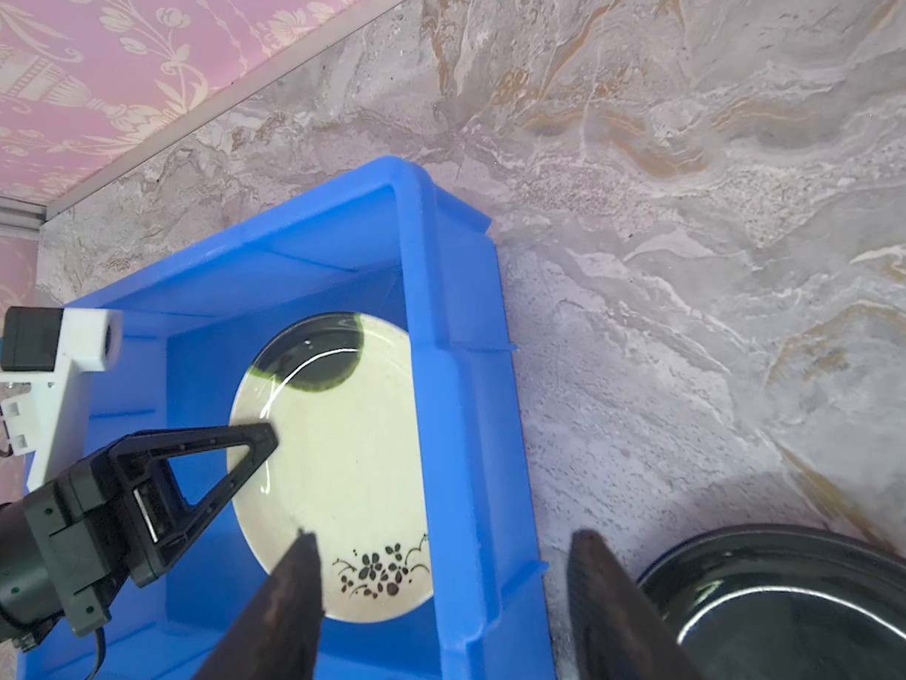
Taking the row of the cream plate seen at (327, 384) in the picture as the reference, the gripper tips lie below it.
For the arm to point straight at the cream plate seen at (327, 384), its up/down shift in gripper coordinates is 92 mm down.
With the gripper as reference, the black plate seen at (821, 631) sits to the right.
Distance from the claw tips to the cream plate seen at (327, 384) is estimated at 204 mm.
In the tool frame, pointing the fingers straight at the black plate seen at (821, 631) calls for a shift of 141 mm to the right and 104 mm down.
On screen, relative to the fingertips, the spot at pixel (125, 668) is lower.
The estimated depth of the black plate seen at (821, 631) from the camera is 185 mm.
